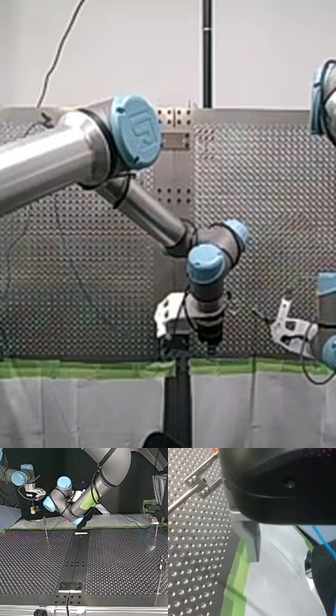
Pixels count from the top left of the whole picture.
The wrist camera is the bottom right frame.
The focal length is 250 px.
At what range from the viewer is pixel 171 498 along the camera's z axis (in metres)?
0.456

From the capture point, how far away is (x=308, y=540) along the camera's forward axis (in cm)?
93.5

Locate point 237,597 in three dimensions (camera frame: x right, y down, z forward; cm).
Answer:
(-2.5, 11.5, 44.7)

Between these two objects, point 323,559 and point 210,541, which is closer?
point 210,541

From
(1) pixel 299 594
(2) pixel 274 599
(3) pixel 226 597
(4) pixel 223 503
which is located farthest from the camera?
(1) pixel 299 594

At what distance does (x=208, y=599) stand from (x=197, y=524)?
0.143m

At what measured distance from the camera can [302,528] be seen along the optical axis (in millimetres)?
923

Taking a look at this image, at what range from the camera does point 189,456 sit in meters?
0.574

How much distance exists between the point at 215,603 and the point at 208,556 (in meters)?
0.083

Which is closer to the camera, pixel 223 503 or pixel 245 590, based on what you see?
pixel 245 590

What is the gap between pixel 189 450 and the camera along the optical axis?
23.06 inches

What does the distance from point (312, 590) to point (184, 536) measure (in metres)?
0.498

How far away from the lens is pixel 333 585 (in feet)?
2.489

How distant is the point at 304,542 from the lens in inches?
35.31

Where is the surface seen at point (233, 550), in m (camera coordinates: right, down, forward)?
(-0.038, 0.037, 0.511)

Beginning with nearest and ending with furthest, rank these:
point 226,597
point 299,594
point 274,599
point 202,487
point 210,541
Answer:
point 202,487 → point 226,597 → point 210,541 → point 274,599 → point 299,594

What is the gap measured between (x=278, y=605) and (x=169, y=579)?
0.268 meters

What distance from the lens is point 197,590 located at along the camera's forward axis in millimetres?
387

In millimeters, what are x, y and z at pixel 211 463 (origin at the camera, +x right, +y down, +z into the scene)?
(-46, -79, 304)

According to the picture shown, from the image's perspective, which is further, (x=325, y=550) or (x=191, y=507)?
(x=325, y=550)

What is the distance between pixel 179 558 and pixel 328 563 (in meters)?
0.551

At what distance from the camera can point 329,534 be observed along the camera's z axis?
3.362 feet

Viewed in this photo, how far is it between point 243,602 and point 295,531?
1.567 ft
